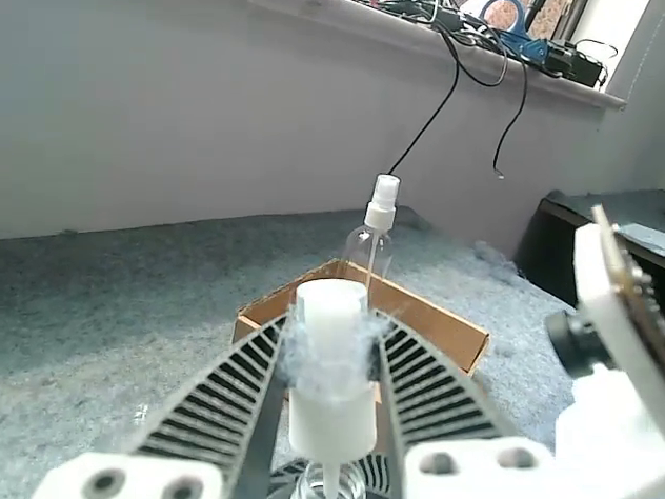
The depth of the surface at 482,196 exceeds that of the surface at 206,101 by 0.52 m.
